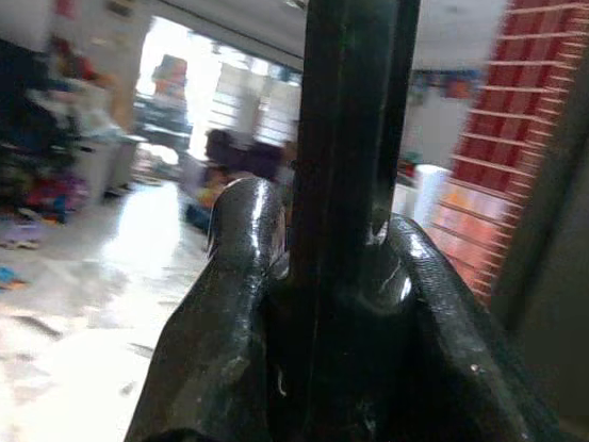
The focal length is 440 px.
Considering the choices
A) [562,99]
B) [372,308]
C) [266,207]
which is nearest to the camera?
[372,308]

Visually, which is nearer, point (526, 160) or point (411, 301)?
point (411, 301)

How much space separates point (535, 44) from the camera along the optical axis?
2.657 ft

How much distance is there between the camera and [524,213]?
81.2 centimetres

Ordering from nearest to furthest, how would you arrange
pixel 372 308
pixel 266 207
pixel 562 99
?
pixel 372 308 → pixel 266 207 → pixel 562 99

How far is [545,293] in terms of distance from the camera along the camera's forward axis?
2.777 ft

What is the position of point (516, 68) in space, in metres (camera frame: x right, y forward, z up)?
(0.424, 0.829, 0.292)

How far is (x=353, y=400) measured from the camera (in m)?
0.062

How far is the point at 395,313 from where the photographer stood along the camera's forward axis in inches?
2.36

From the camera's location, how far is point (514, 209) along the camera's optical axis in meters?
0.815

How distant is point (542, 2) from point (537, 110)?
207 mm

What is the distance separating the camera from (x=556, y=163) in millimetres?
791

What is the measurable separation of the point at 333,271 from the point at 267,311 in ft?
0.038

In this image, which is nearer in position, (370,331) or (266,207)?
(370,331)

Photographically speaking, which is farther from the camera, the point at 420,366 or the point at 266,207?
the point at 266,207

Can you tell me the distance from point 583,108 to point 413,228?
0.874m

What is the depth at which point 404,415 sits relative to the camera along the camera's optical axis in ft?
0.205

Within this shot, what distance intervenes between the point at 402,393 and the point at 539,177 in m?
0.860

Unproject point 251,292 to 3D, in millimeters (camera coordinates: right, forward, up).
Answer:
(-6, 62, -10)

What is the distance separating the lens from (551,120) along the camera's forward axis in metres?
0.792

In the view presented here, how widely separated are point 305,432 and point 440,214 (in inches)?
36.55

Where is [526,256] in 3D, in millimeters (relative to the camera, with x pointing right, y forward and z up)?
(430, 813, -65)

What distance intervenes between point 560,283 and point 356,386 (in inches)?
36.60
